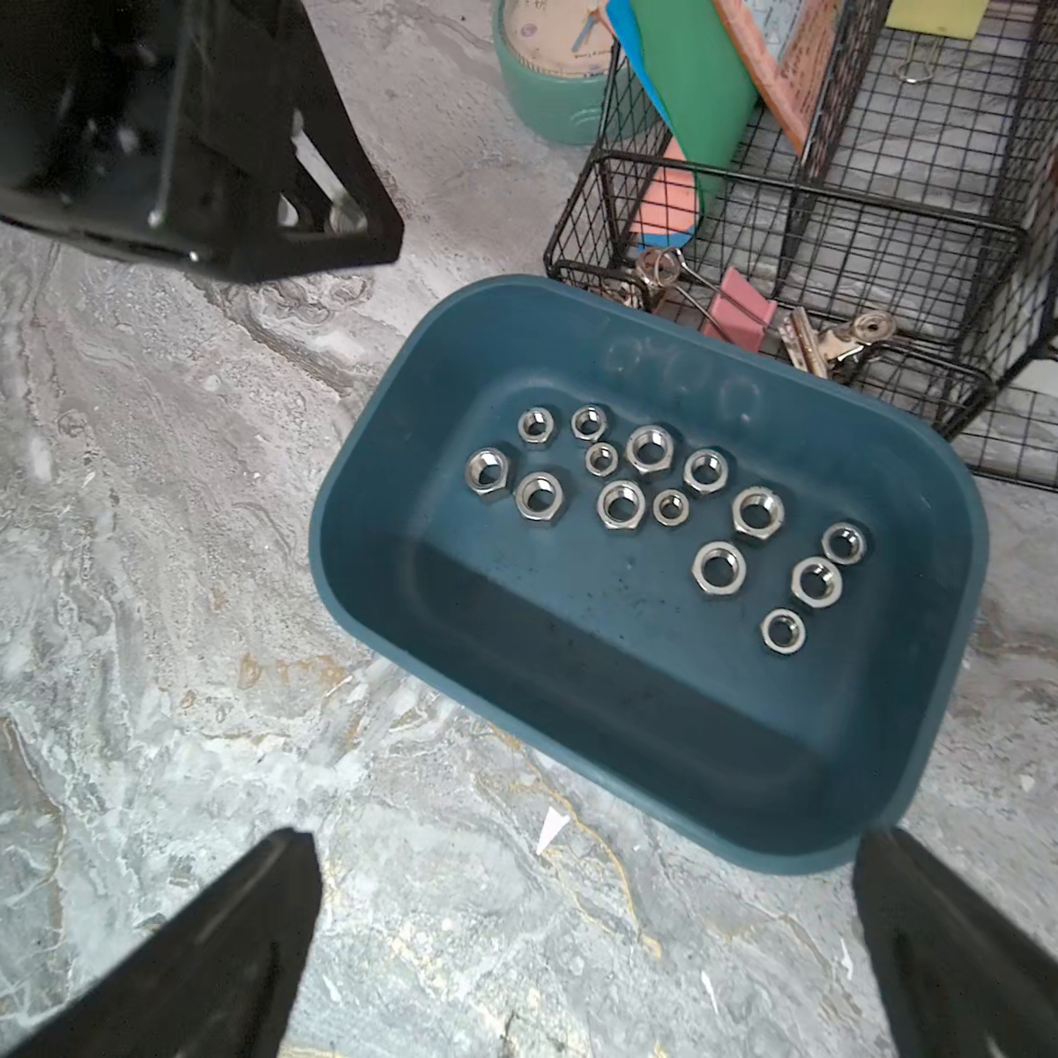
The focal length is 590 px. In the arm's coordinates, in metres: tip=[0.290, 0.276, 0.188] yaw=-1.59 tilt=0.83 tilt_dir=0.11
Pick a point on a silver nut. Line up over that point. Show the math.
Silver nut: at (722, 567)
Going straight down, the gripper lands at: (642, 808)
Error right in the picture ≈ 0.036 m
Error up in the picture ≈ 0.094 m
Picture right, in the arm's axes = (cos(yaw), sin(yaw)) = (cos(-1.59), sin(-1.59)) = (-0.019, -1.000)
Picture up, in the arm's axes = (-sin(yaw), cos(yaw)) = (1.000, -0.019)
Move = error right × picture right + error up × picture up = 0.036 × (-0.019, -1.000) + 0.094 × (1.000, -0.019) = (0.093, -0.038) m
Target = tip + move = (0.290, 0.276) + (0.093, -0.038) = (0.383, 0.238) m
Distance to move = √(0.093² + (-0.038)²) = 0.100 m
Lined up to begin with (within 0.02 m)? 0.100 ≥ 0.02, so no
